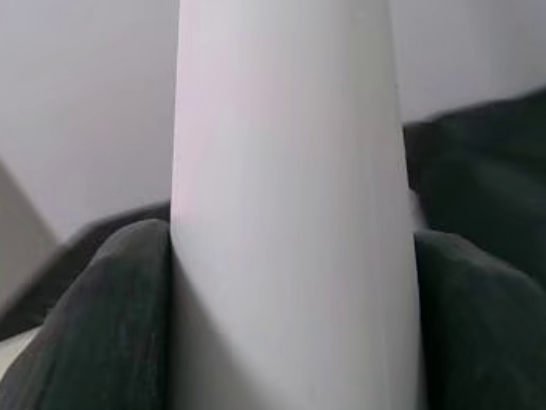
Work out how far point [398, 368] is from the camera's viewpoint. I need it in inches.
2.8 in, roughly.
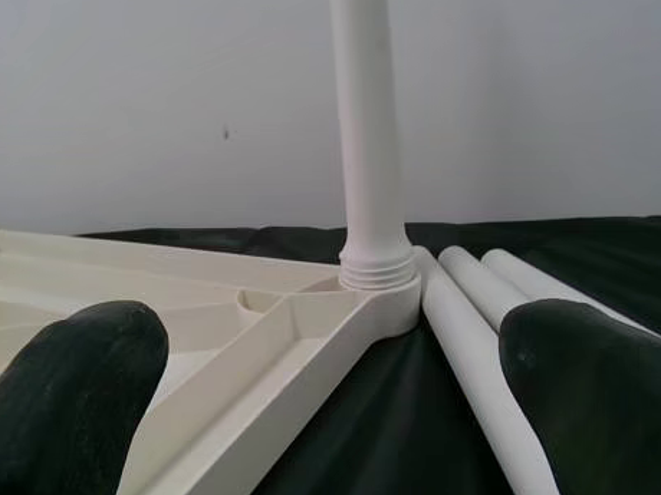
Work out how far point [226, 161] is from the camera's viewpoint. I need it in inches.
22.5 in, roughly.
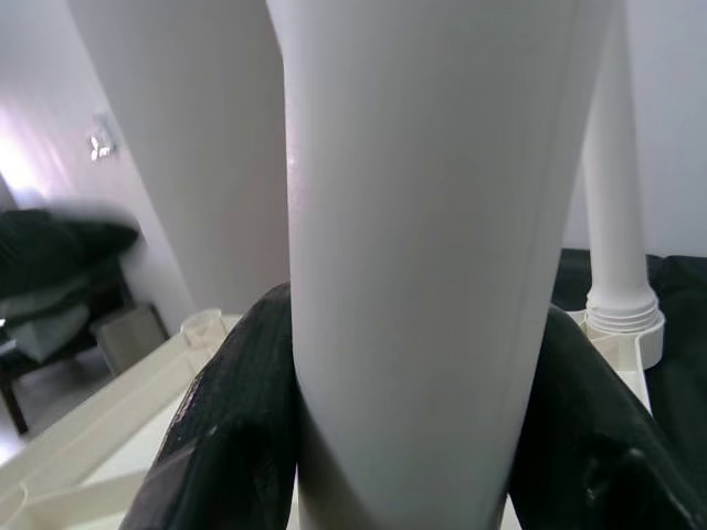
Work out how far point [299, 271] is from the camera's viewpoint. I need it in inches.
2.4 in, roughly.
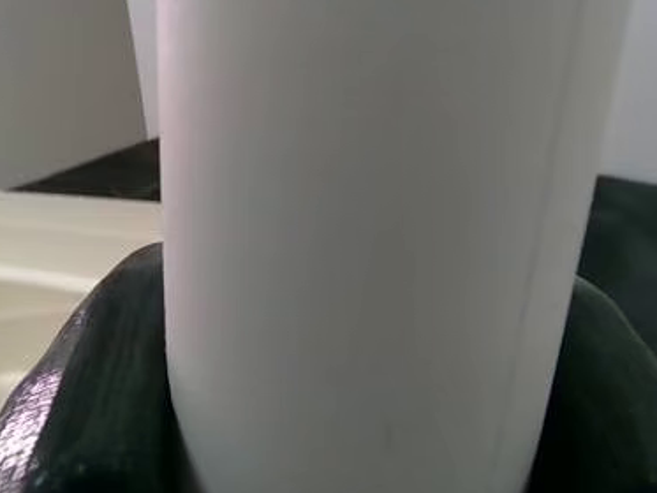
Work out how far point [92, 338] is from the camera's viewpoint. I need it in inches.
2.5 in, roughly.
